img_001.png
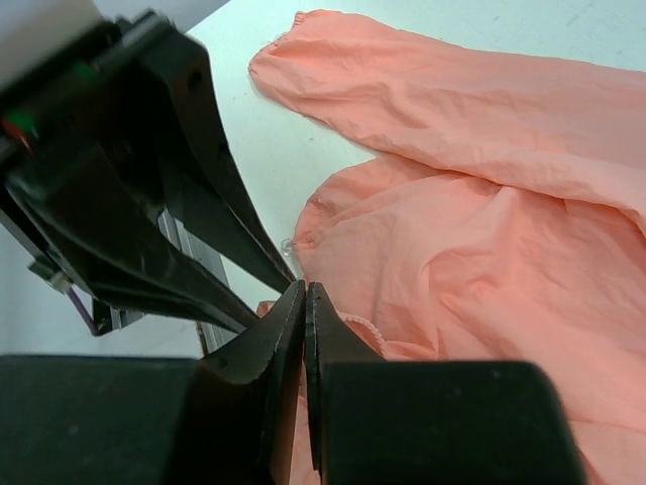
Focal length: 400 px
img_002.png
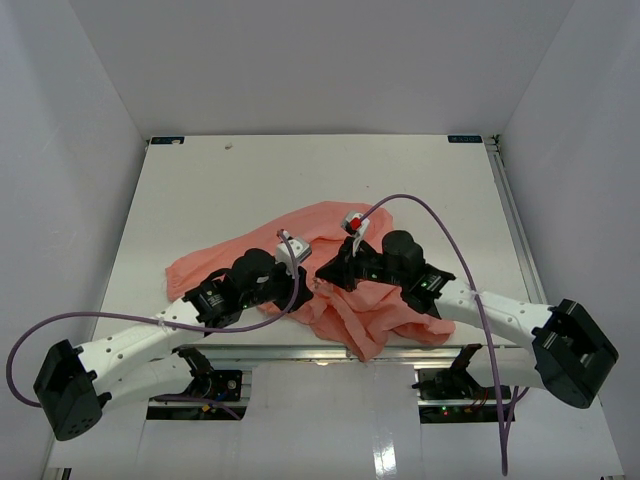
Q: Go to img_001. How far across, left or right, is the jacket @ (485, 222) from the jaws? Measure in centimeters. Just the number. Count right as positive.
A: +11
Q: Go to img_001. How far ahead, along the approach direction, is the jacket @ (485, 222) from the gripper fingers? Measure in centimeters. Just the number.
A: 9
